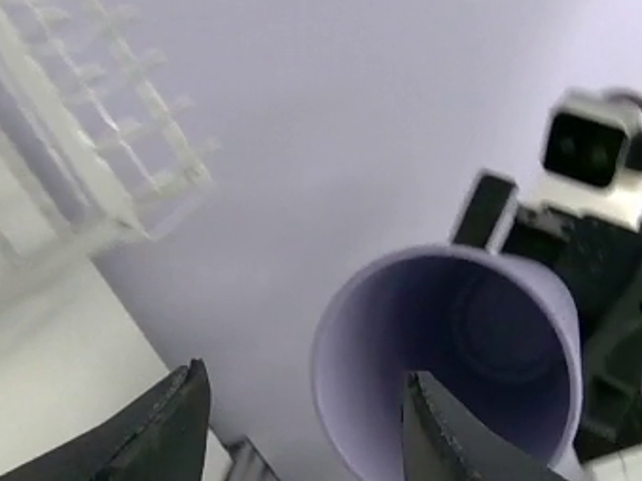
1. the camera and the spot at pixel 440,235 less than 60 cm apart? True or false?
False
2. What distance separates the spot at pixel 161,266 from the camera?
88.0 cm
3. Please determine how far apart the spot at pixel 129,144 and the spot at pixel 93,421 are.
30.1 cm
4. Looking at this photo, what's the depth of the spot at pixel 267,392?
91.7 cm
